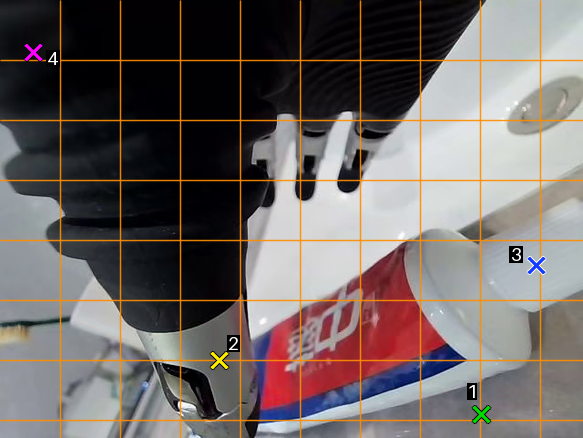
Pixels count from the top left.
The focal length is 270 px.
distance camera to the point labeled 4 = 4.3 centimeters
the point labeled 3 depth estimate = 10.3 centimeters
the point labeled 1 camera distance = 11.3 centimeters
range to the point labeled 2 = 7.8 centimeters
